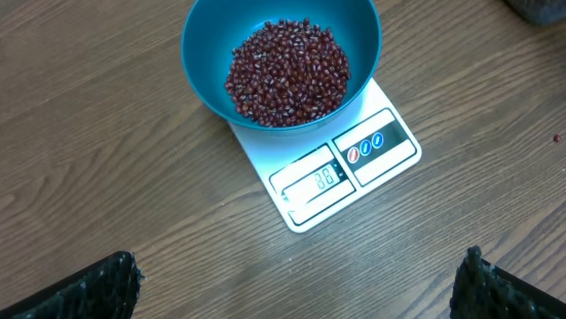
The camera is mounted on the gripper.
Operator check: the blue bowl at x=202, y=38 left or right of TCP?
That's left.
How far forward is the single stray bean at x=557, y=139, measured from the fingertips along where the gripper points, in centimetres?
24 cm forward.
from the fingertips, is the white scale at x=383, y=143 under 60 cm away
Yes.
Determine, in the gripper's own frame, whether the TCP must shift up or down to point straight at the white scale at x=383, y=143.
For pointing at the white scale at x=383, y=143, the required vertical shift in the gripper's own frame is down.
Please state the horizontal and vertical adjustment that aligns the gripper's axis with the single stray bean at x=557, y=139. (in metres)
You'd move 0.26 m to the right and 0.07 m down.
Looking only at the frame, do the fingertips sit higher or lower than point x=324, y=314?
The fingertips are higher in the frame.
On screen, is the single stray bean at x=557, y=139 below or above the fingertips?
In the frame, the single stray bean at x=557, y=139 is above the fingertips.
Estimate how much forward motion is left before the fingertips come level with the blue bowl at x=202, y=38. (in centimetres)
25 cm ahead.
